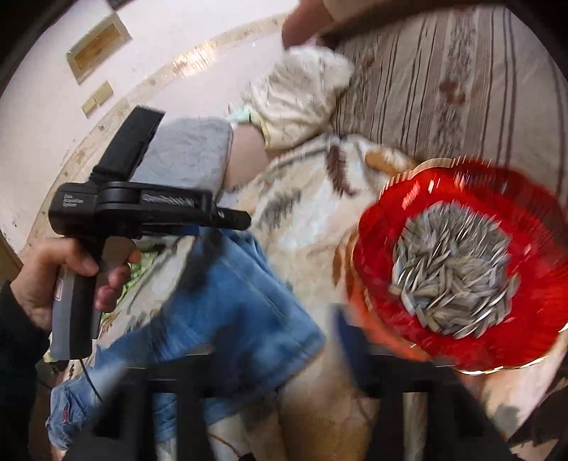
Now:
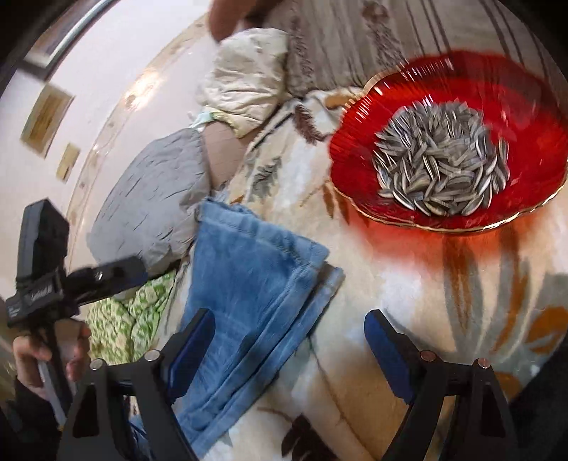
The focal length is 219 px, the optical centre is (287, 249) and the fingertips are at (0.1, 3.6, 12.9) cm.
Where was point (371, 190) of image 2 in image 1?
[382, 279]
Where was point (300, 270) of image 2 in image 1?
[285, 338]
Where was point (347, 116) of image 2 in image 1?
[387, 191]
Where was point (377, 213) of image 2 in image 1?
[379, 306]
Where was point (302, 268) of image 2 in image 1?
[287, 337]
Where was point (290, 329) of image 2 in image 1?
[260, 381]
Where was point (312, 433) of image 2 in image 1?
out of view
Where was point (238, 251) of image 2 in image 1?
[226, 286]
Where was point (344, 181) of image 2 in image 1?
[361, 258]
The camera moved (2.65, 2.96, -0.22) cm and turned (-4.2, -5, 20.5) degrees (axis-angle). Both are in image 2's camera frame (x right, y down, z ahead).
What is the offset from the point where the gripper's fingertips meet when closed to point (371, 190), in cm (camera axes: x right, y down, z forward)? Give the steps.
In image 1: (382, 279)
Lens distortion: small
With the camera's turn undone = (382, 279) rotated by (4.2, 5, -20.5) degrees = (407, 224)
Parallax in x = 407 - 371 = 36 px
Pixels from centre = 407 - 287 = 120 px
Depth = (focal length * move right - pixels from centre * move ahead) / parallax = (219 * 2.65 - 120 * (-0.22)) / 36 = (580.35 - (-26.4)) / 36 = 606.75 / 36 = 16.9 cm
Right of the camera: about 7.0 cm
Down from the camera: about -5.0 cm
From the fingertips = (right, down, depth) - fingertips = (7.0, -5.0, 16.9) - (0.1, 3.6, 12.9) = (6.9, -8.6, 4.0) cm
Between the fingers? no
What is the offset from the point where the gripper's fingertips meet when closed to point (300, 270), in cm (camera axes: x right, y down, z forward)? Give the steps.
In image 1: (285, 338)
Lens distortion: too large to triangulate
Depth by eye: about 14.9 cm
Right of the camera = (x - centre x) * depth / focal length = (300 - 287) * 14.9 / 219 = 0.9 cm
Down from the camera = (y - centre y) * depth / focal length = (270 - 249) * 14.9 / 219 = 1.4 cm
From the fingertips = (right, down, depth) - fingertips = (0.9, 1.4, 14.9) - (0.1, 3.6, 12.9) = (0.8, -2.2, 2.0) cm
Between the fingers? no
